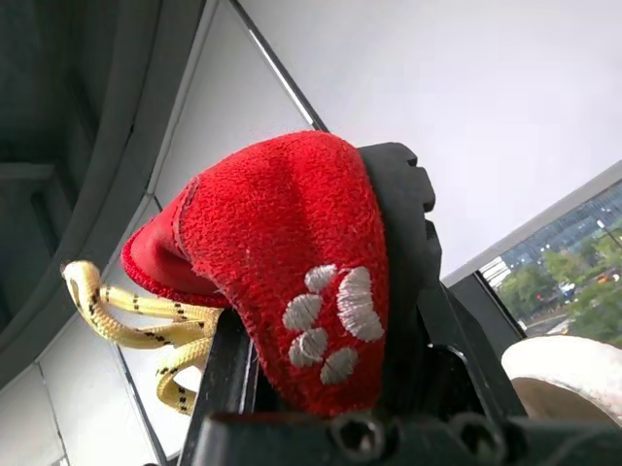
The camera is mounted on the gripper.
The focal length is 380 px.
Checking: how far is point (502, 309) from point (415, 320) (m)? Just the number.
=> 1.051
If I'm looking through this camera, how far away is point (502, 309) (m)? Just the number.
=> 0.982
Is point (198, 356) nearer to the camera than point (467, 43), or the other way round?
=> point (198, 356)
